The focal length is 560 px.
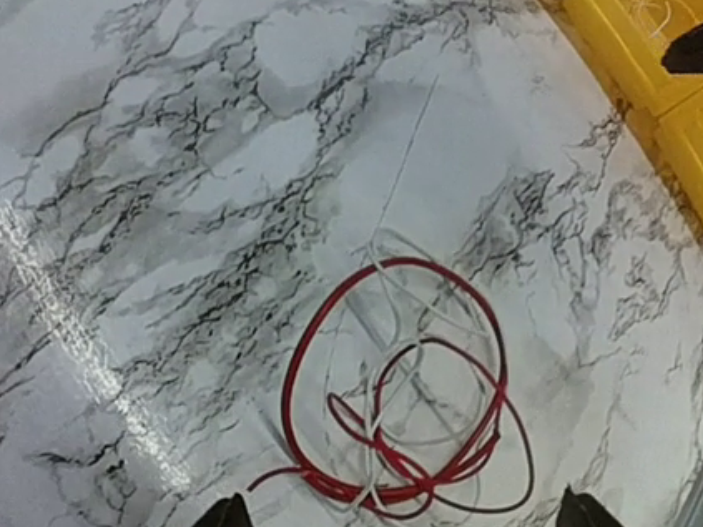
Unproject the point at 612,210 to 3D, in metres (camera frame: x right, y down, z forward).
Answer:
(0.162, -0.032, 0.322)

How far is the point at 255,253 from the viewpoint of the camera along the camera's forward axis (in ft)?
0.71

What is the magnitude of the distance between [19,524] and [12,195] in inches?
4.54

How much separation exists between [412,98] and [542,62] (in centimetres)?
12.1

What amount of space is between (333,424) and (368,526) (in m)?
0.04

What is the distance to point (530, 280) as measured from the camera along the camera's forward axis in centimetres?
27.4

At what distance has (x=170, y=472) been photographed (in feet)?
0.59

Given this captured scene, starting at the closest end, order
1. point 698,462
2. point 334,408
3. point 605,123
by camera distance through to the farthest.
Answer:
point 334,408 → point 698,462 → point 605,123

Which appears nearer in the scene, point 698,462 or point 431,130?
point 431,130

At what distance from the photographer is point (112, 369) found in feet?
0.60

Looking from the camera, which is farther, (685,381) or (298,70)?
(685,381)

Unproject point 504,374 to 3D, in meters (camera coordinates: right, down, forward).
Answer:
(0.070, 0.052, 0.249)

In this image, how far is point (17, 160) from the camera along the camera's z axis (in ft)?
0.61

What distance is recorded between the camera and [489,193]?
27.9cm

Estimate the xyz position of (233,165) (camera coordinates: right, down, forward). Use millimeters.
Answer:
(-49, -40, 224)

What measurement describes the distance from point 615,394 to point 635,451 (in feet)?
0.12

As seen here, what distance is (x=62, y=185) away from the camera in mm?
191

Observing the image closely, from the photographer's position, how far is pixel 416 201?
258 millimetres

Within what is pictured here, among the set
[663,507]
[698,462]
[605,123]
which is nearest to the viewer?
[663,507]

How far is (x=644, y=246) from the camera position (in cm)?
32.7

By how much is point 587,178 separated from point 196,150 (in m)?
0.23

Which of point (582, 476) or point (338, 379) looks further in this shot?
point (582, 476)

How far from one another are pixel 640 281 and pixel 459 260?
14.0 cm
